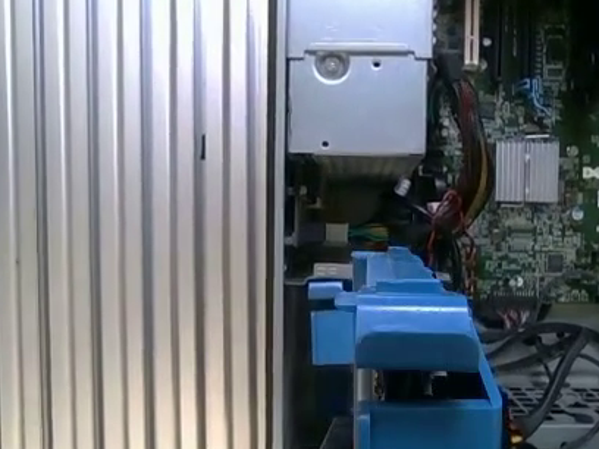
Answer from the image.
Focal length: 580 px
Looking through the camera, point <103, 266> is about 0.439 m away.
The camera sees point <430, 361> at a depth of 0.092 m.
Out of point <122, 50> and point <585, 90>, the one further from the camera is point <122, 50>.
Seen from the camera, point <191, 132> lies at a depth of 0.440 m.
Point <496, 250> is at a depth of 0.402 m.
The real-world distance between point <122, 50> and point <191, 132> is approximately 0.078 m.
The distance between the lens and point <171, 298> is 0.436 m.
